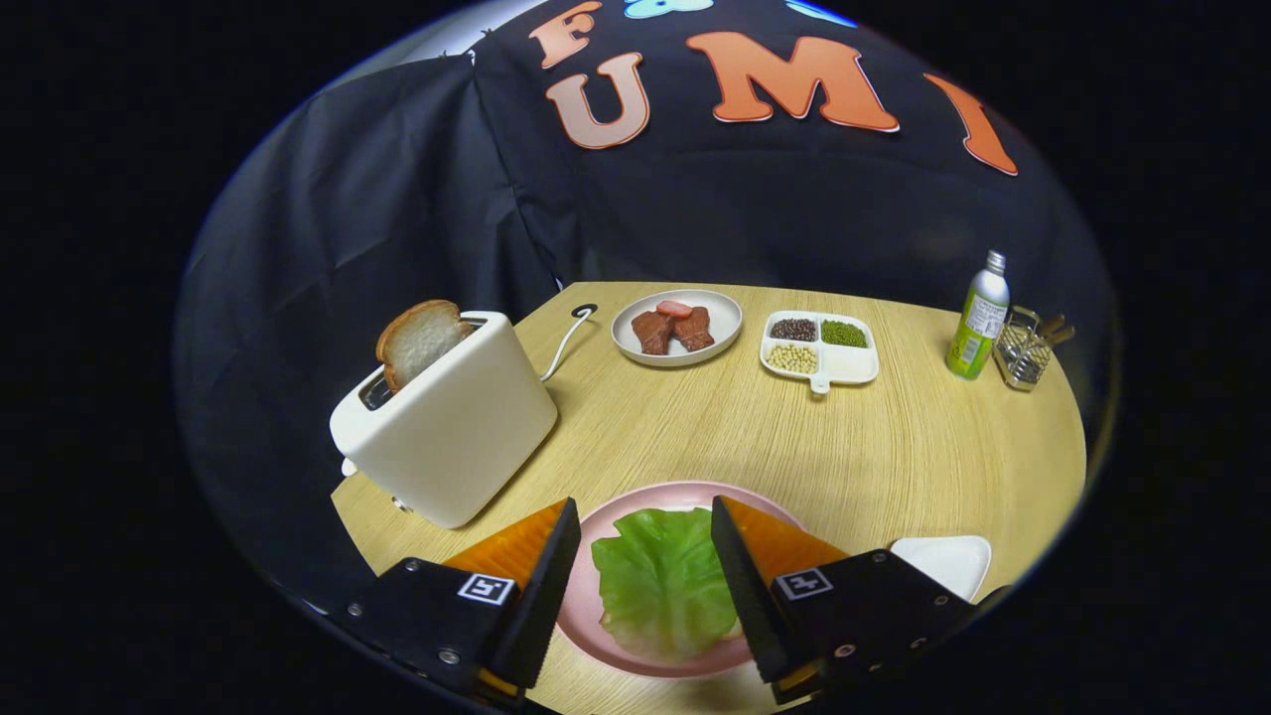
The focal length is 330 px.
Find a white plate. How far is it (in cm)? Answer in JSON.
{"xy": [726, 311], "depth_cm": 51.3}
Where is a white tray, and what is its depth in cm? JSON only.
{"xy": [845, 363], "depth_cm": 35.6}
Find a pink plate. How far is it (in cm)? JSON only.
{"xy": [672, 495], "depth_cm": 26.0}
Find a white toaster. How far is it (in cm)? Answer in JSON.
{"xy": [443, 438], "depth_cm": 23.7}
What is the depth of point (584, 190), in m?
0.792
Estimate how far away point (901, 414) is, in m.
0.285
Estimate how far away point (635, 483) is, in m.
0.301
